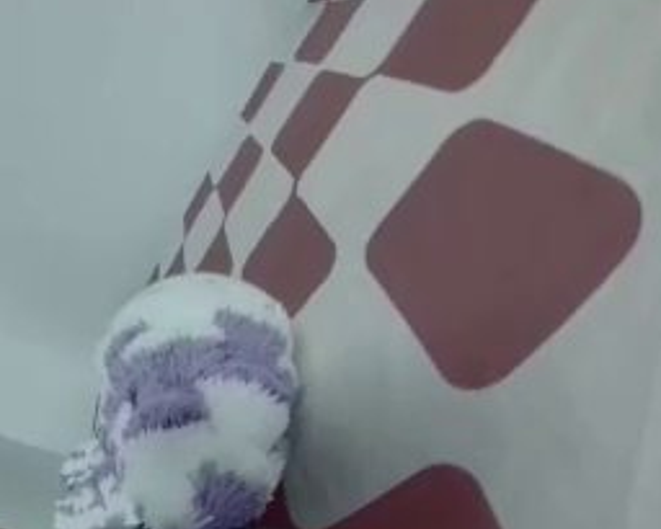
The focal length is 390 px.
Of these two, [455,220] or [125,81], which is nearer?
[455,220]

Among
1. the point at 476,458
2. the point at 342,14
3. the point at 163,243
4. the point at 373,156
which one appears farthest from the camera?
the point at 163,243

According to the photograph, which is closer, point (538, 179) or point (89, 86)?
point (538, 179)

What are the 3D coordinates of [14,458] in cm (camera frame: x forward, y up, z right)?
(41.3, -29.5, -47.2)

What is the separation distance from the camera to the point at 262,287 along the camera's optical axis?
0.735ft

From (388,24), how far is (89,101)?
0.379 meters

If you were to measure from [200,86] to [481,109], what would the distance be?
0.413m

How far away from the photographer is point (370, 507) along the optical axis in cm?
10.7

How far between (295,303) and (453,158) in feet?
0.307

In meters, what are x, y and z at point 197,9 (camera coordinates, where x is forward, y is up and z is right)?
(0.419, 0.312, -0.135)

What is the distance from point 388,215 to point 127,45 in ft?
1.406

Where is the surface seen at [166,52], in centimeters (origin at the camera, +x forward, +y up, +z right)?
(42.9, 26.7, -18.0)

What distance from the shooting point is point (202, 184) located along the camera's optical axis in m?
0.469

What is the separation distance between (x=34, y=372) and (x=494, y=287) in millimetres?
684

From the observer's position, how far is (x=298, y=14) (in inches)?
16.61

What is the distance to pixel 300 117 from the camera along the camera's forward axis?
28.9 centimetres

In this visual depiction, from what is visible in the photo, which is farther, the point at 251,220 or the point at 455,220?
the point at 251,220

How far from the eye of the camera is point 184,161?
497 mm

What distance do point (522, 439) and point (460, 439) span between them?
1.7 cm

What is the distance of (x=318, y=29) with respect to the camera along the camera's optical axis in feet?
1.109

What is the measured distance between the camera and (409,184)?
164 millimetres

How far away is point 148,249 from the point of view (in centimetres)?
53.4

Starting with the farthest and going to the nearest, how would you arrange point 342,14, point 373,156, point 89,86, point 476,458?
point 89,86, point 342,14, point 373,156, point 476,458
